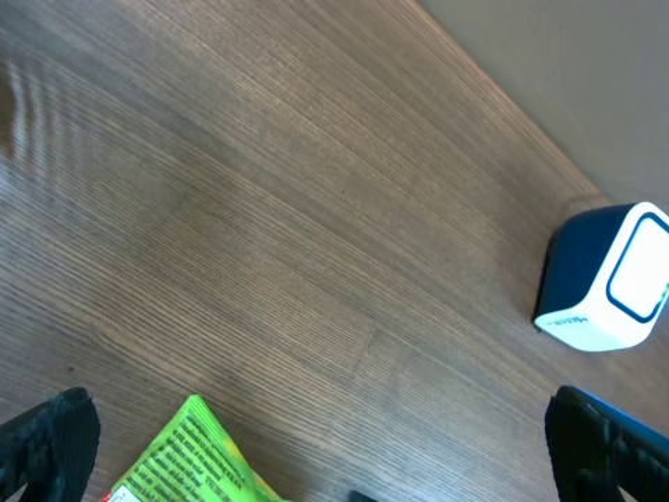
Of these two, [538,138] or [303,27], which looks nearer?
[303,27]

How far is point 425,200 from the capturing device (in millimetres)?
380

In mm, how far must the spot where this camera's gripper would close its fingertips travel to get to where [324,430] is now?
225

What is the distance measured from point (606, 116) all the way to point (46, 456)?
1.647 feet

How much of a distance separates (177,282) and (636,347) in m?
0.483

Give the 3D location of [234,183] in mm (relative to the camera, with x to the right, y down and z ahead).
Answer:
(-67, -45, 301)

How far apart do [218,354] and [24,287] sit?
0.365 feet

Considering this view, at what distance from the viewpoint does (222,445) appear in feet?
0.779

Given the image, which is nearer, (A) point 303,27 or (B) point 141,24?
(B) point 141,24

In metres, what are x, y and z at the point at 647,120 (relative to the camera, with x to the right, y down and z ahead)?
(0.290, -0.121, 0.421)

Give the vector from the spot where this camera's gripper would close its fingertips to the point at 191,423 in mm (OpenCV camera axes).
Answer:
(-72, 56, 138)

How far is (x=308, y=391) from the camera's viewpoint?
0.302 metres

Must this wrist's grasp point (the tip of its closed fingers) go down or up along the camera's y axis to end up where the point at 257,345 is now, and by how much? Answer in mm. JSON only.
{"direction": "down", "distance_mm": 26}

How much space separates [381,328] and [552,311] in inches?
6.60

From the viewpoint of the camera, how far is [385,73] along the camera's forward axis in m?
0.383

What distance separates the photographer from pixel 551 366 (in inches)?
16.59

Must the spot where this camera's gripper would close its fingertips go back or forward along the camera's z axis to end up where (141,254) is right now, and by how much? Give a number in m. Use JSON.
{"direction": "forward", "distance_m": 0.170}

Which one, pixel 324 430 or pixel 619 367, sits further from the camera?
pixel 619 367

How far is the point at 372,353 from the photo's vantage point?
1.087ft

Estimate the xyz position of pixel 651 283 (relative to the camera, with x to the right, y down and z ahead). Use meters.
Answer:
(0.271, 0.028, 0.389)

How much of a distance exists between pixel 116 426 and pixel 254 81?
23.9 cm

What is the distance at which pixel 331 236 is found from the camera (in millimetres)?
331

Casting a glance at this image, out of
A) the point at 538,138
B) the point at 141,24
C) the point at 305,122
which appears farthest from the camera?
the point at 538,138

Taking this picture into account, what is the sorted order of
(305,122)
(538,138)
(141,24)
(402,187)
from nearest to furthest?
(141,24) → (305,122) → (402,187) → (538,138)

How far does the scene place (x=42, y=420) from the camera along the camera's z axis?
0.254ft

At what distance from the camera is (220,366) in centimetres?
27.7

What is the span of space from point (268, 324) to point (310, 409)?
0.064m
